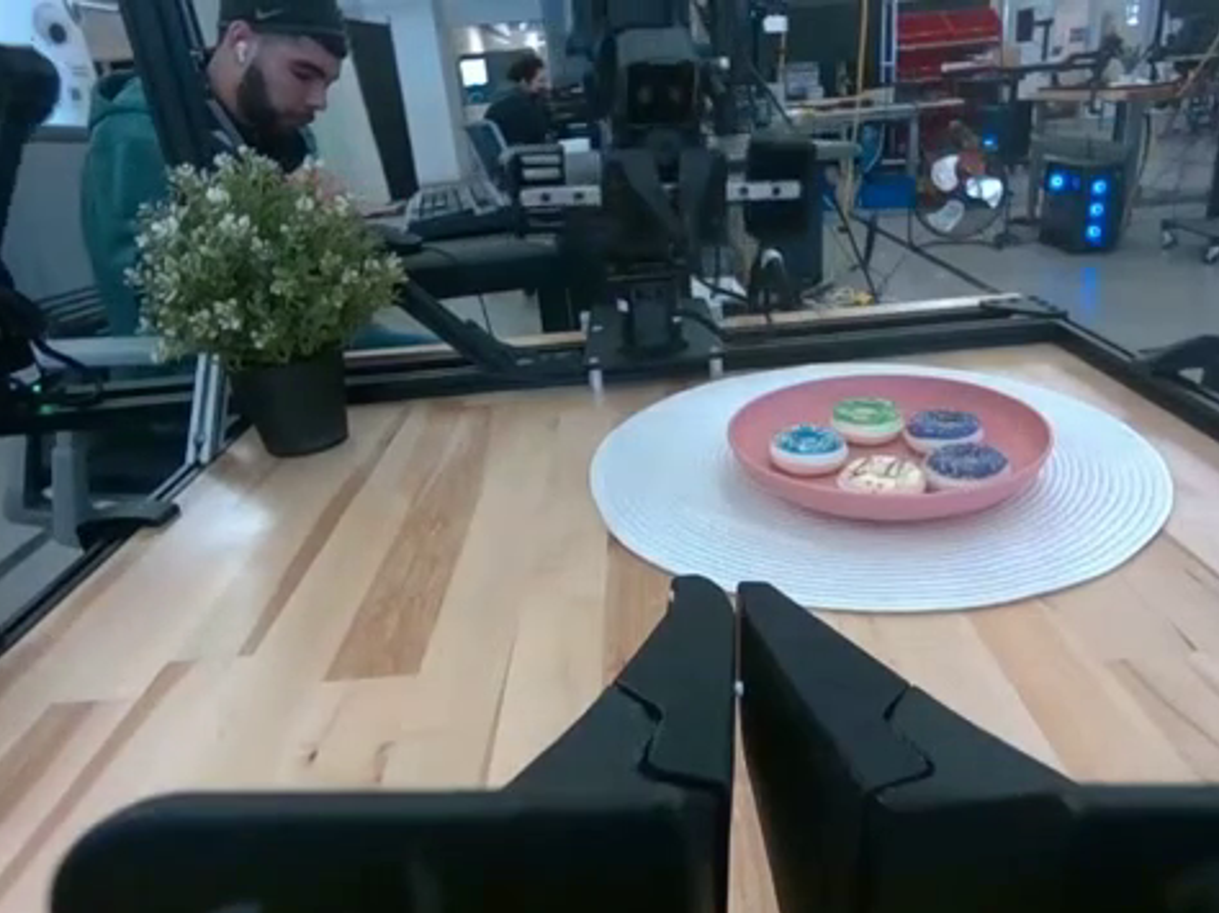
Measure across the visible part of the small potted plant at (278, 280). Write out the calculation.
Actual size ≈ 14.3 cm
Endpoints: (215, 353), (349, 200)
Size in pixels = √((349 - 215)² + (353 - 200)²) = 203 px
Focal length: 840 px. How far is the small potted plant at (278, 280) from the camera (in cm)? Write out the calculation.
Distance = focal length · actual size / size in pixels = 840 · 14.3 / 203 = 59.2 cm
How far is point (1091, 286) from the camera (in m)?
3.368
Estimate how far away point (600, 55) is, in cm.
50.3
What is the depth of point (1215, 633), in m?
0.369
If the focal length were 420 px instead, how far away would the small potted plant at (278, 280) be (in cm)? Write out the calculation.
Distance = focal length · actual size / size in pixels = 420 · 14.3 / 203 = 29.6 cm
